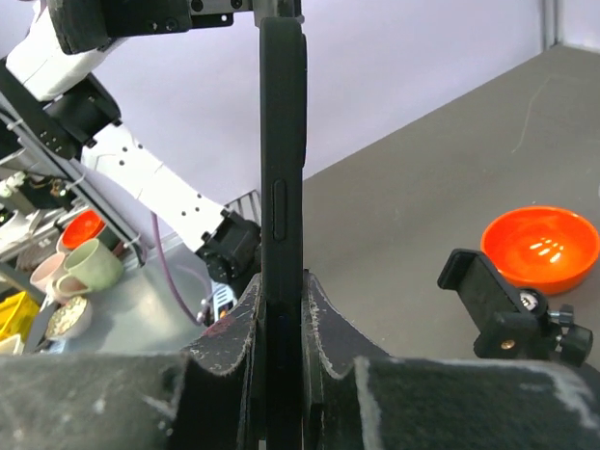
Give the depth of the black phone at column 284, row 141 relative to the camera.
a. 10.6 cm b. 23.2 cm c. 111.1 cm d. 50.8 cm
a.
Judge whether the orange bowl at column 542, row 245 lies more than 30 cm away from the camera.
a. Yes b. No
a.
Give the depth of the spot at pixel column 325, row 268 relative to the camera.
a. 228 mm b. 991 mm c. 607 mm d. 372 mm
c.
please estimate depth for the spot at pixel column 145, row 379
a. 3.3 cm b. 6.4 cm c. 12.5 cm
a.
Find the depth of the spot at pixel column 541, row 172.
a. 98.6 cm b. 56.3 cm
b.
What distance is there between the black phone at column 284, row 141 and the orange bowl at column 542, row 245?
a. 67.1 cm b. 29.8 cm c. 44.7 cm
c.
